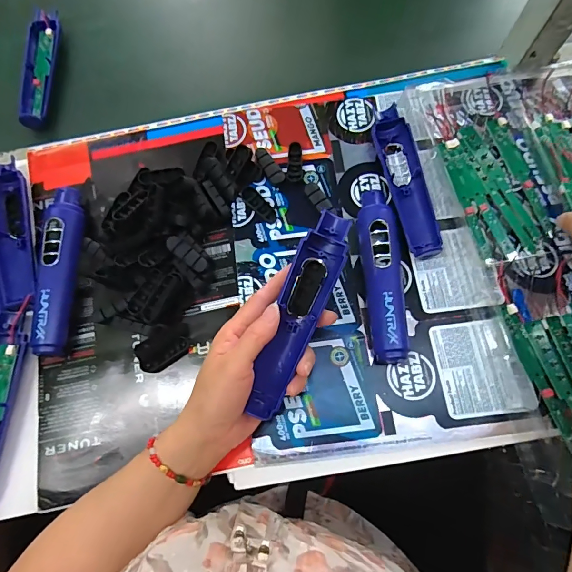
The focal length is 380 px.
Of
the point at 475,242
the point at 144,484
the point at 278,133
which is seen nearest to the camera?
the point at 144,484

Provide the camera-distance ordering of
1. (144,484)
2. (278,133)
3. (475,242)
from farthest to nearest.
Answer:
(278,133)
(475,242)
(144,484)

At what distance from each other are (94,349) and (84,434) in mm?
79

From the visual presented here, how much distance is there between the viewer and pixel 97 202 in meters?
0.423

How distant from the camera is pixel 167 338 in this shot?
0.364 metres

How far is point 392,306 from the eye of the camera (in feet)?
1.120

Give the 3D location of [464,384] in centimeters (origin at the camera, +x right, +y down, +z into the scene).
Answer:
(16.0, 8.8, 34.4)

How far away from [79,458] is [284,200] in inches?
12.43

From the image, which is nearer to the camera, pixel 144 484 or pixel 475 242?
pixel 144 484

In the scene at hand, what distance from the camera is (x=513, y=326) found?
1.150ft

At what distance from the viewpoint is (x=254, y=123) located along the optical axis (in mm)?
433

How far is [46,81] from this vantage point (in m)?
0.477

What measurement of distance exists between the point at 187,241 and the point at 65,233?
0.127 metres

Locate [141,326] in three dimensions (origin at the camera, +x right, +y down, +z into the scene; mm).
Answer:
(-138, 39, 365)

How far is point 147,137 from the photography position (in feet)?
1.432

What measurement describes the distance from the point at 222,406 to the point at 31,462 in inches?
8.26

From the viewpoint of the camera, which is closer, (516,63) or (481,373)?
(481,373)

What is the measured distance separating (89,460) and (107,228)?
0.715 ft

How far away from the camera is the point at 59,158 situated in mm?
429

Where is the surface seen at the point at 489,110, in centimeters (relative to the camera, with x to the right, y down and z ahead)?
(22.9, -19.8, 43.1)

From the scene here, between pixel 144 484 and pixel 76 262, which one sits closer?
pixel 144 484

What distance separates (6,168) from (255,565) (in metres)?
0.456

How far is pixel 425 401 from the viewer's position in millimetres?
341
